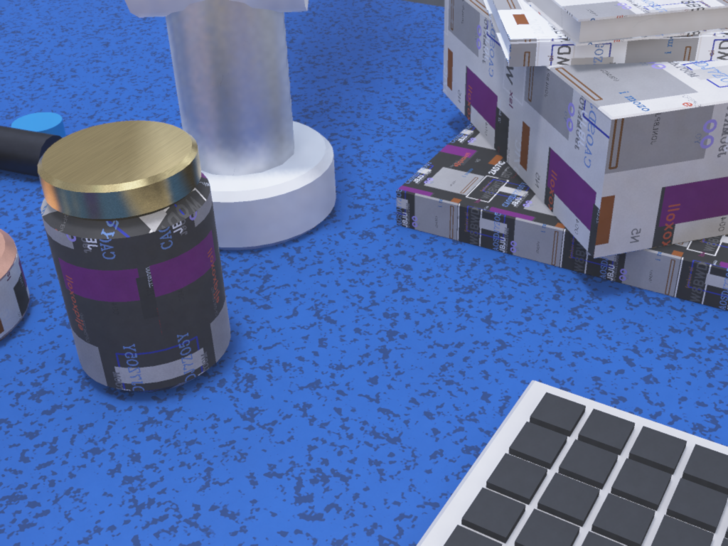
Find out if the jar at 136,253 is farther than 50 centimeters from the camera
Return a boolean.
False
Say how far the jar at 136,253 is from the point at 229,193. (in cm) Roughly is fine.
12
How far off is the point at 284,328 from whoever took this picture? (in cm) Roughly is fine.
42
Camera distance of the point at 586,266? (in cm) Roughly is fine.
45
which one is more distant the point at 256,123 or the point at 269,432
point at 256,123
